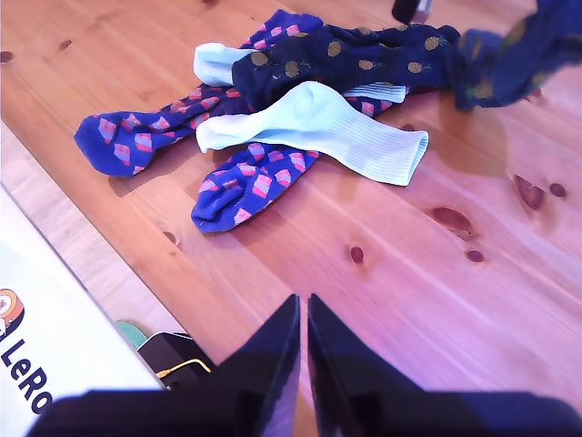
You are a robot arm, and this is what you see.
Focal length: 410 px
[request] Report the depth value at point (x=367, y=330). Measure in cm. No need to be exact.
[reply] 34 cm
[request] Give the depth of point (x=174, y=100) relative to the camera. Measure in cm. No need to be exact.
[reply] 49 cm
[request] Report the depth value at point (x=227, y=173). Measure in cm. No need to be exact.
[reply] 39 cm
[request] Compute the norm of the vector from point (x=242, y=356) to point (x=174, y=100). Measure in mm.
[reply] 454 mm
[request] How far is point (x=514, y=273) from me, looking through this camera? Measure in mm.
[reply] 352 mm
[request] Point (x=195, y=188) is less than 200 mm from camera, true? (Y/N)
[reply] N
